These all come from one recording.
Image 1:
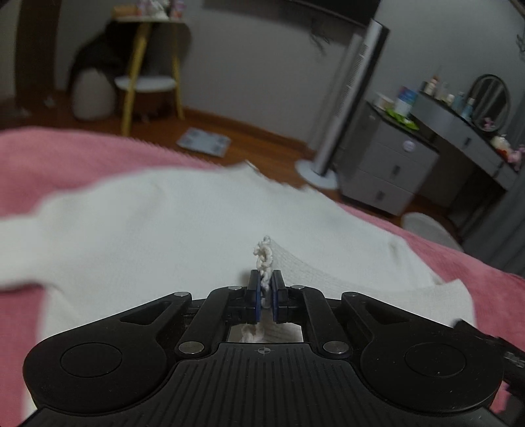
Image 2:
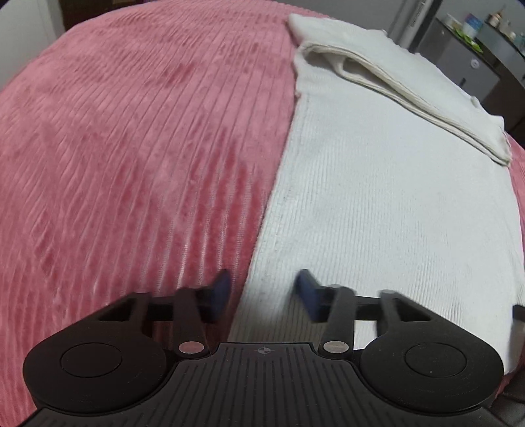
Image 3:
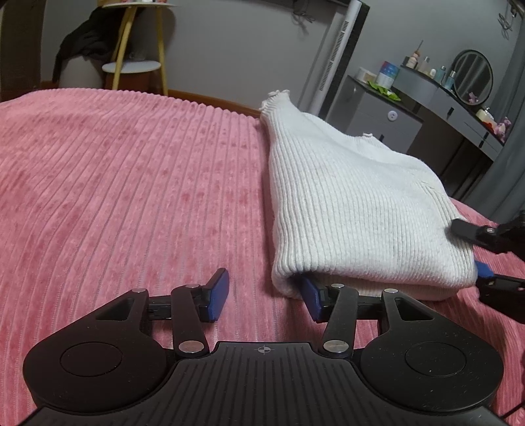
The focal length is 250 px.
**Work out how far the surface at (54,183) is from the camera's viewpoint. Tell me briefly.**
16 centimetres from the camera.

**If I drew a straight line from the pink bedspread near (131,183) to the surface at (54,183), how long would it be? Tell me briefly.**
Just about 8 centimetres.

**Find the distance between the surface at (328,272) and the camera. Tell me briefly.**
About 13 centimetres.

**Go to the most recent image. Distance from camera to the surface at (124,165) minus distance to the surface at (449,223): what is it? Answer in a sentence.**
Depth difference is 3 centimetres.

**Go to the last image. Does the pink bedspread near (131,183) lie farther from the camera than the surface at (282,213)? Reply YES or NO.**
YES

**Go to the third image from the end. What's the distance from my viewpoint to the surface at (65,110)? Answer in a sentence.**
That's 133 centimetres.

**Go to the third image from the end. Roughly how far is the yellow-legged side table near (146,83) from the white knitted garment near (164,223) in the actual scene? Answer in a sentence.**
It comes to 138 centimetres.

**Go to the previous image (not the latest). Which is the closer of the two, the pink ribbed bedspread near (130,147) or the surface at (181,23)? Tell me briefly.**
Going with the pink ribbed bedspread near (130,147).

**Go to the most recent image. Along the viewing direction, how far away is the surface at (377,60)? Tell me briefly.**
Close to 118 centimetres.

